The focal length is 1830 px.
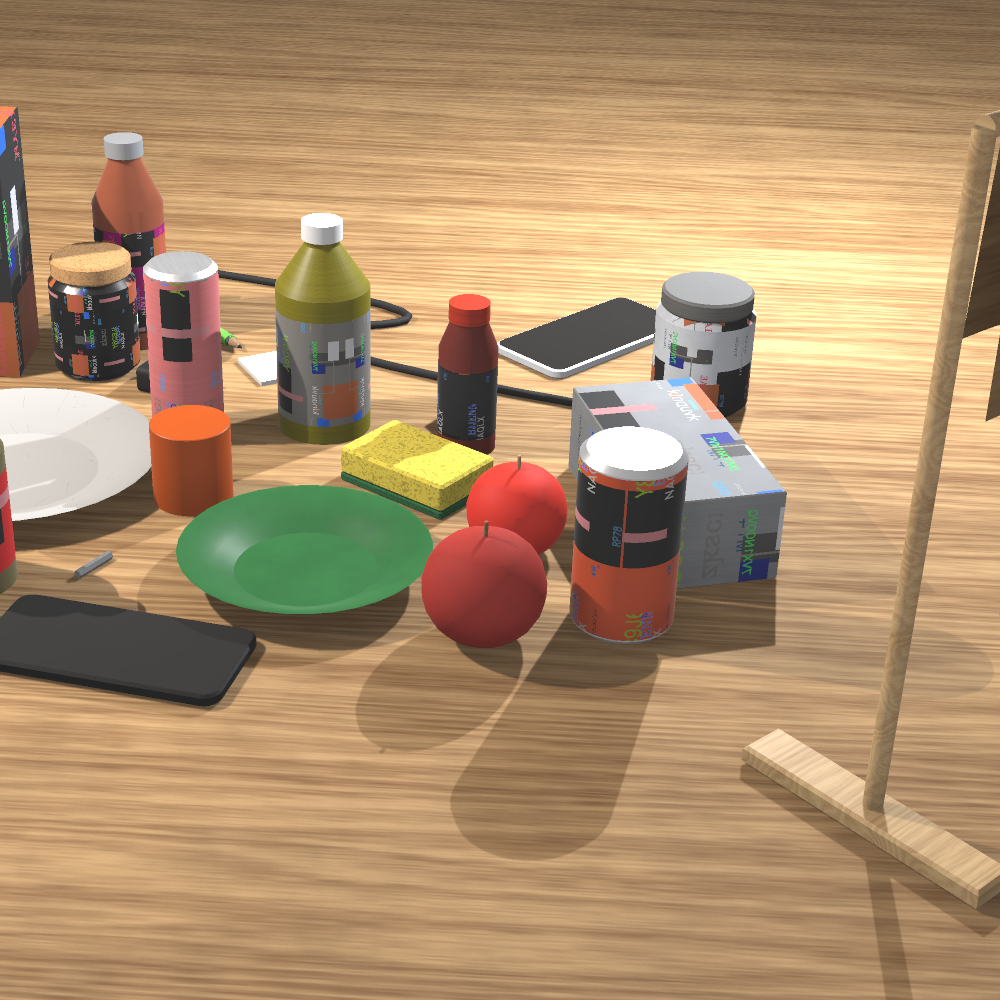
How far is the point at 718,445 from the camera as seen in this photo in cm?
123.7

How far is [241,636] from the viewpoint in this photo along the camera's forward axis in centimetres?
111.6

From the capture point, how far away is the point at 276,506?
124.7cm

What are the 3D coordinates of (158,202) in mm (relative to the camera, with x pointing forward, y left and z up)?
(1457, 271, 236)

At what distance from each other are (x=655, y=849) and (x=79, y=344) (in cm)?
68.4

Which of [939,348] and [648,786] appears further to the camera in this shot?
[648,786]

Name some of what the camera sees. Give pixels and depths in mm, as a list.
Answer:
- jar (93,311): 1409 mm
- can (183,331): 1307 mm

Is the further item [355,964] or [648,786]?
[648,786]

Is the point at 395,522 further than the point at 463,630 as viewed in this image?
Yes

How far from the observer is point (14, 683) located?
3.540 ft

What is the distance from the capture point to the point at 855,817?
97.9 cm

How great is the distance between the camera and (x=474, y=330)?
130.8 cm

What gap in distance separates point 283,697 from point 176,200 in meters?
0.86

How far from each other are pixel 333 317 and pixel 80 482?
0.21 meters

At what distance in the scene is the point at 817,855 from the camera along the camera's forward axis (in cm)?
96.7

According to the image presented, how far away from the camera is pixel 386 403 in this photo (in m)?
1.43

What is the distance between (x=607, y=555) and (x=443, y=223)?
0.75 metres

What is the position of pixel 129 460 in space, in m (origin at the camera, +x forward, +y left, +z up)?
(1.301, 0.263, 0.028)
